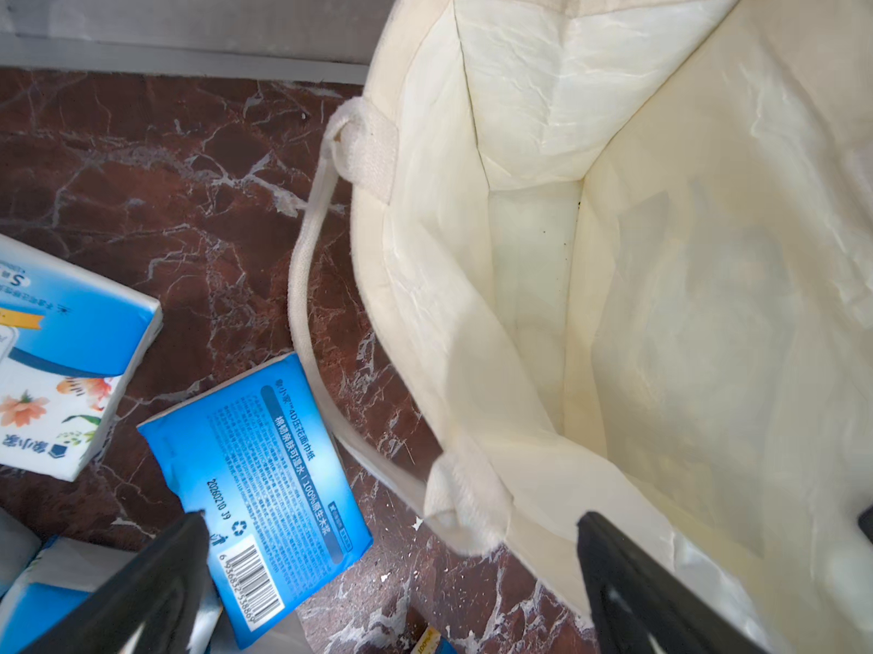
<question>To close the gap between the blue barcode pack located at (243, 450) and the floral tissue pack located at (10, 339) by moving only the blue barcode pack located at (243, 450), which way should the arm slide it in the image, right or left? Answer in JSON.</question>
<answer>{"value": "left"}</answer>
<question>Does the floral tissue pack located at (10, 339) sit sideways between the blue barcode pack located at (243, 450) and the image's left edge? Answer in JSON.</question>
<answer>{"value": "yes"}</answer>
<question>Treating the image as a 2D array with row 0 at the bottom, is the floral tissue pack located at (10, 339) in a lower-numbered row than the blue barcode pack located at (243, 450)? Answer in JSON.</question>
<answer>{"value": "no"}</answer>
